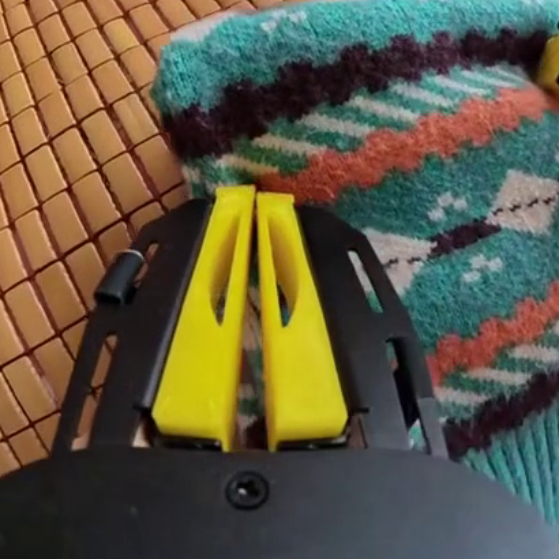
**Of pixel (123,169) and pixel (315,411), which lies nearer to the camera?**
Pixel (315,411).

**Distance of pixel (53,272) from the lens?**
0.206 m.

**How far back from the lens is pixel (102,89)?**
0.222 m.

